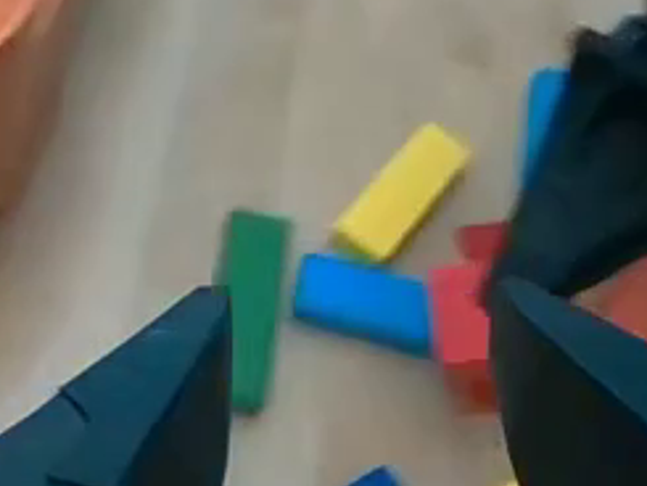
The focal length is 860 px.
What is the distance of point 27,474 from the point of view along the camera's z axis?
0.062m

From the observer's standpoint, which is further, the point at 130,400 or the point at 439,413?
the point at 439,413

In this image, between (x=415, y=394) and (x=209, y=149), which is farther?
(x=209, y=149)

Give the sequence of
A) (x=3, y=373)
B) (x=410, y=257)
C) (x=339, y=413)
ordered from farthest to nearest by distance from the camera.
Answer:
(x=410, y=257), (x=339, y=413), (x=3, y=373)

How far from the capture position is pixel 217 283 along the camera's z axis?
0.308m

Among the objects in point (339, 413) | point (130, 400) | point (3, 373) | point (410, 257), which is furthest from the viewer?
point (410, 257)

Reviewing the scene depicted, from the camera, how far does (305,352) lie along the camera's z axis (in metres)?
0.318

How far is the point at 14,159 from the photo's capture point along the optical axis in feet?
0.944

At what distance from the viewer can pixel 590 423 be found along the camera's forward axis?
0.273 feet

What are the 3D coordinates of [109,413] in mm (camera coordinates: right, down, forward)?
(-18, 14, 71)

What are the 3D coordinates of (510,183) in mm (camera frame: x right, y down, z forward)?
(82, -27, 382)

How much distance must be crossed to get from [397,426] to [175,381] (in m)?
0.245

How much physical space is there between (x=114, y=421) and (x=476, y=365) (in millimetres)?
252

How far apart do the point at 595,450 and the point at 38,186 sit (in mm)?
278

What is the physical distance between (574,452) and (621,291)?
0.274 metres

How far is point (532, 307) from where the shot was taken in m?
0.100

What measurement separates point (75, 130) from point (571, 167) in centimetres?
19.7

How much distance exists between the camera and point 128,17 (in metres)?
0.373

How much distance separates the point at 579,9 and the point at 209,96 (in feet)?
0.697

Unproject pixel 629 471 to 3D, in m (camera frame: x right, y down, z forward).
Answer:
(0.026, 0.020, 0.076)

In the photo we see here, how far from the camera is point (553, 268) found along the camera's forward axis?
0.238 metres

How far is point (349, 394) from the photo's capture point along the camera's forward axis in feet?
1.032

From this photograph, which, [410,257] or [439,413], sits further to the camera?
[410,257]
